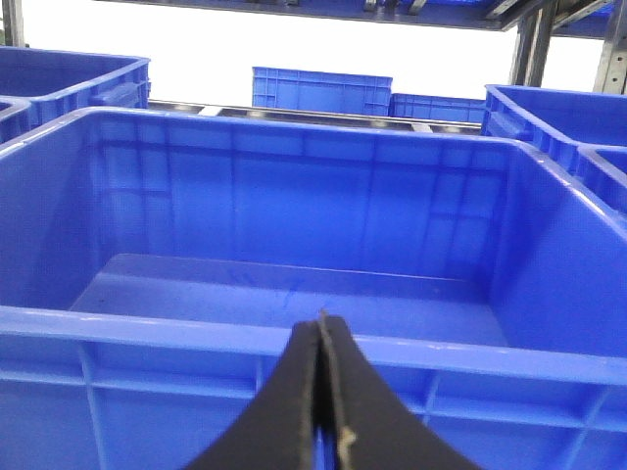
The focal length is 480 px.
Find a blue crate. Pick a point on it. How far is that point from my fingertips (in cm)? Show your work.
Where the fingertips would meet: at (319, 354), depth: about 11.7 cm
Blue crate: at (284, 88), depth: about 138.5 cm
Forward = object depth - fingertip depth = 138.5 - 11.7 = 126.8 cm
Right of the fingertips: about -9.4 cm
Down from the fingertips: about -42.4 cm
Total distance = sqrt(forward^2 + right^2 + down^2) = sqrt(126.8^2 + (-9.4)^2 + (-42.4)^2) = 134.0 cm
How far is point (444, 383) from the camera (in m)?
0.188
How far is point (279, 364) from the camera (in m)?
0.092
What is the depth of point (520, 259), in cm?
42.0
